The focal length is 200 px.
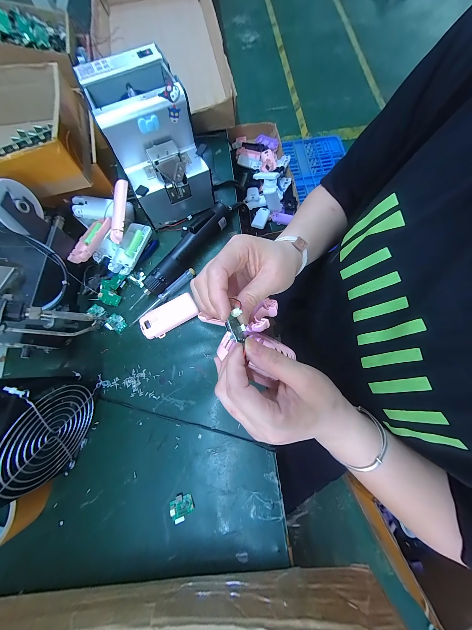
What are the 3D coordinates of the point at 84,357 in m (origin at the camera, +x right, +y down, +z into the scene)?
(-0.243, 0.068, 0.321)

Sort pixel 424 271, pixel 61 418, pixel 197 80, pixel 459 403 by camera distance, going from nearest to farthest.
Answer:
pixel 459 403 < pixel 424 271 < pixel 61 418 < pixel 197 80

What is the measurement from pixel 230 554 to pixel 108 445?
217mm

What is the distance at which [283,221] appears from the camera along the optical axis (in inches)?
27.44

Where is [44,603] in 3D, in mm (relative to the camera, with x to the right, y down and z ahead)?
(-225, 338, 235)

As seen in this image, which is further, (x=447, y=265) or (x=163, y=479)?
(x=163, y=479)

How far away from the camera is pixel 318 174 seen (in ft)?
2.69

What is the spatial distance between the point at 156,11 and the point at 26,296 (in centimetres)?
89.1

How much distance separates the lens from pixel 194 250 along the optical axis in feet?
1.15

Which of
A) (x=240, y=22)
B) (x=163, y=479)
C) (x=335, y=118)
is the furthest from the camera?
(x=240, y=22)

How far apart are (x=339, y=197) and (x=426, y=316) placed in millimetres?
213

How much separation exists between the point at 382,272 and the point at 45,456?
42.7cm

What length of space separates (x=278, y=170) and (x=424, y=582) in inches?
56.12

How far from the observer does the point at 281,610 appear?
209 millimetres

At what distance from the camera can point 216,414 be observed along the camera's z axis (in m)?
0.30

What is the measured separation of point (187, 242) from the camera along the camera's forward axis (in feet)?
1.11

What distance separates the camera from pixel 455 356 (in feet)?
0.50

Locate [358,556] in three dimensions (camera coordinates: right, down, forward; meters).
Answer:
(0.455, 0.892, 0.743)

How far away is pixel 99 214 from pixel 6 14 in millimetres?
416

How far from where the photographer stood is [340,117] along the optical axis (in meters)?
1.40

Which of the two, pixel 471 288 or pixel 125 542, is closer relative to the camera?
pixel 471 288

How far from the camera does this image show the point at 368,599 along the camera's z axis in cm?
21.5

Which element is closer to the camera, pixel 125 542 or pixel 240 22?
pixel 125 542
